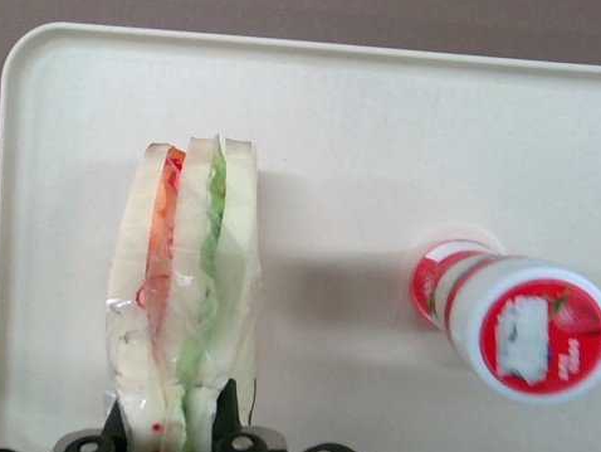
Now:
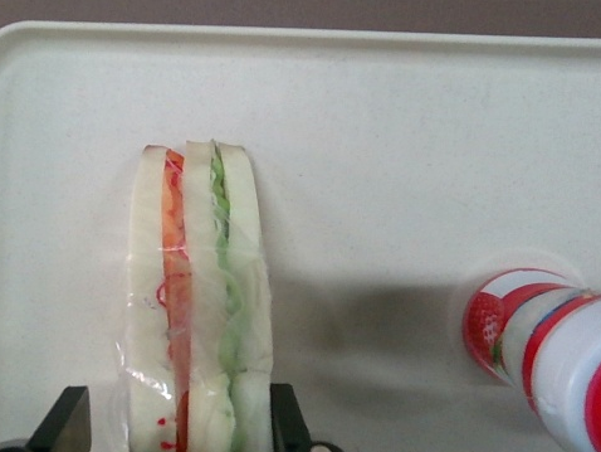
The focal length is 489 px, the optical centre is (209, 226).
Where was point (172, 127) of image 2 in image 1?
[180, 116]
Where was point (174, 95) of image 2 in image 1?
[182, 89]
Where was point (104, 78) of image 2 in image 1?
[124, 73]
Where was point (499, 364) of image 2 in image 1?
[433, 312]
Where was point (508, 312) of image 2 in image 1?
[441, 273]
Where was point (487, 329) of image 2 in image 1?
[426, 285]
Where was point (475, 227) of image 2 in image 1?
[423, 205]
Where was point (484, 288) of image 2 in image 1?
[427, 254]
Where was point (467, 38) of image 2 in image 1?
[422, 53]
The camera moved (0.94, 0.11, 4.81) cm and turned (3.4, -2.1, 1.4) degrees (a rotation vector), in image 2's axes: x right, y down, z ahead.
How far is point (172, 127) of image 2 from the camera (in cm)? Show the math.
Match in image 1: (180, 116)
Lens distortion: small
Corrected for the turn = (180, 116) rotated by (-3.4, 2.1, -1.4) degrees = (196, 147)
Disparity in x = 196 - 172 = 24 px
Pixels from centre = 196 - 209 = -13 px
Depth = (focal length * move right - pixels from centre * move ahead) / disparity = (489 * 0.94 - (-13) * 4.81) / 24 = (459.66 - (-62.53)) / 24 = 522.19 / 24 = 21.8 cm
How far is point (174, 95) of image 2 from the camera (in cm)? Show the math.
Match in image 1: (182, 89)
Lens distortion: small
Corrected for the turn = (182, 89) rotated by (-3.4, 2.1, -1.4) degrees = (197, 120)
Disparity in y = 120 - 95 = 25 px
Pixels from centre = 120 - 226 = -106 px
Depth = (focal length * move down - pixels from centre * move ahead) / disparity = (489 * 0.11 - (-106) * 4.81) / 25 = (53.79 - (-509.86)) / 25 = 563.65 / 25 = 22.5 cm
